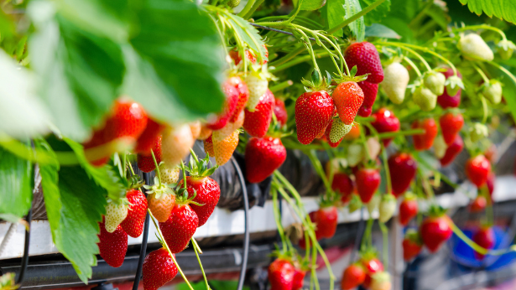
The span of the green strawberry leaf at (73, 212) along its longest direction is 9 cm.
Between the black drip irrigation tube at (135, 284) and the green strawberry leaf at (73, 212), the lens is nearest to the green strawberry leaf.
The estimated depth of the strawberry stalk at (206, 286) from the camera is 52 cm.
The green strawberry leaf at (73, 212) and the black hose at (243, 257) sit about 21 cm from each other.
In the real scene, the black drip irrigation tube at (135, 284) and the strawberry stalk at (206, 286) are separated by 5 cm, point to point.
